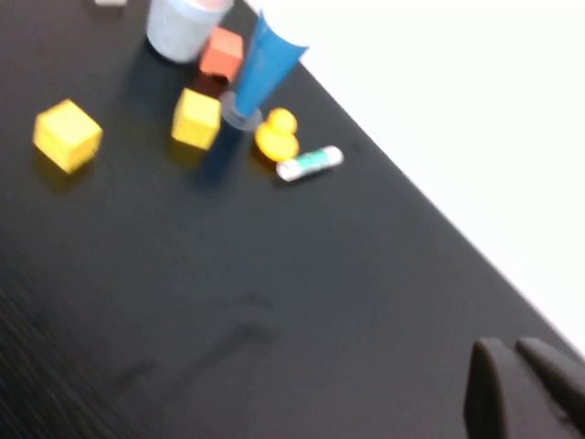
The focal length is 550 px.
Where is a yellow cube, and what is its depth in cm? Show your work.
Location: (69, 134)
Edges: (47, 156), (85, 113)
Size in the image = √((85 − 47)² + (156 − 113)²) = 57 px
True size ≈ 5.0 cm
Depth = focal length × true size / size in the image = 550 × 5.0 / 57 = 48.2 cm
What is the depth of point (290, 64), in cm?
55.9
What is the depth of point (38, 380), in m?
0.396
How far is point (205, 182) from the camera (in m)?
0.561
